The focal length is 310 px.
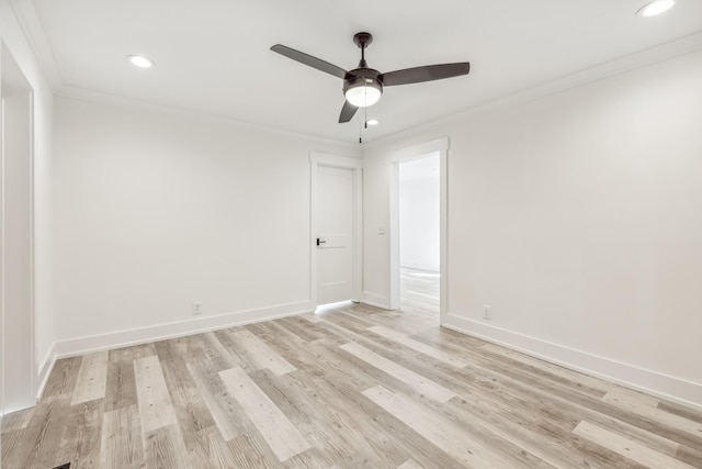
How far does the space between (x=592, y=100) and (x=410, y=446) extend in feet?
9.97

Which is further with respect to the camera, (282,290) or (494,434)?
(282,290)

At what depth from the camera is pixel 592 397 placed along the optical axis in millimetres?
2307

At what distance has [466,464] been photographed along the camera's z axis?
5.40ft

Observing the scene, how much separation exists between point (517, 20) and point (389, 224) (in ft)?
9.69

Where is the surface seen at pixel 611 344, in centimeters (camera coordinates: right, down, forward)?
(216, 91, 256)

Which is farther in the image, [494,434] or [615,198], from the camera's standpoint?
[615,198]

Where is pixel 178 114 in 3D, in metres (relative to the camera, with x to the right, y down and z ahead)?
(-1.95, -1.35, 3.49)

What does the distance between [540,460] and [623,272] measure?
171 centimetres

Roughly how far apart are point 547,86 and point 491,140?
2.22 ft

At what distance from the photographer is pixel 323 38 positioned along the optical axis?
7.03 ft

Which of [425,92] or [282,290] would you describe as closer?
[425,92]

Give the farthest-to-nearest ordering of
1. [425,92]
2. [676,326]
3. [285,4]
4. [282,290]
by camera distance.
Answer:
[282,290] > [425,92] > [676,326] > [285,4]

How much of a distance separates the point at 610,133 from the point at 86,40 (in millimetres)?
4061

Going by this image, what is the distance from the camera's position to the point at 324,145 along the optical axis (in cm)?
467

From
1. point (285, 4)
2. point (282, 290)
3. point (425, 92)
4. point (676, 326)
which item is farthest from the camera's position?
point (282, 290)

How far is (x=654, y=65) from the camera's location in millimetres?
2336

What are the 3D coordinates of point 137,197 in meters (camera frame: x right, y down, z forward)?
(-2.27, -0.40, 3.29)

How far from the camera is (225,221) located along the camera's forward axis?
3.84 meters

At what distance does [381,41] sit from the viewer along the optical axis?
2174 millimetres

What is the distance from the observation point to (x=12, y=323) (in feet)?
6.92

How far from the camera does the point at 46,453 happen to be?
1727mm

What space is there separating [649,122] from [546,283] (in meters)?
1.51
